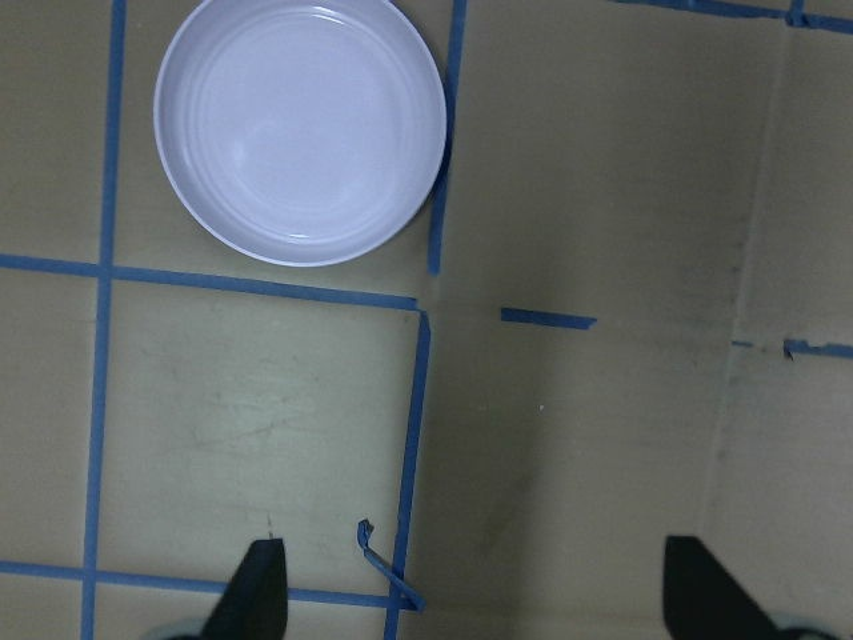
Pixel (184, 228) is 0.0 in above the table.
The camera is 18.4 in above the table.
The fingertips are 12.5 in off the table.
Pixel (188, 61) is 0.7 in above the table.
